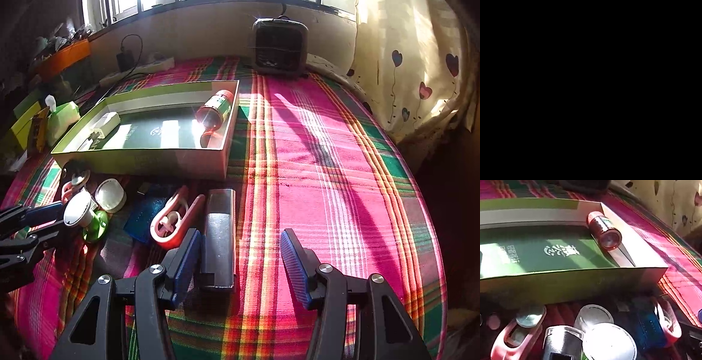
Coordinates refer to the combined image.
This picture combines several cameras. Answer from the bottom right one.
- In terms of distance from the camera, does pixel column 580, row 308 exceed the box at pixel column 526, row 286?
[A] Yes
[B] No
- A
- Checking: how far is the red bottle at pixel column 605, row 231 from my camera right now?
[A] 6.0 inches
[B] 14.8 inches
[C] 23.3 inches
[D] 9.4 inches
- D
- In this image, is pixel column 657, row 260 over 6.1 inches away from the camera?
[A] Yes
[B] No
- A
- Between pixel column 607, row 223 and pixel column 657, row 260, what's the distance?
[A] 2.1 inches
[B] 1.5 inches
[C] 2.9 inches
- C
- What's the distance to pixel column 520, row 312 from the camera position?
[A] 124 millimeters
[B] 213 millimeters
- A
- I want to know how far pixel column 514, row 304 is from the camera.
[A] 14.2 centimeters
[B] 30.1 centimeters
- A
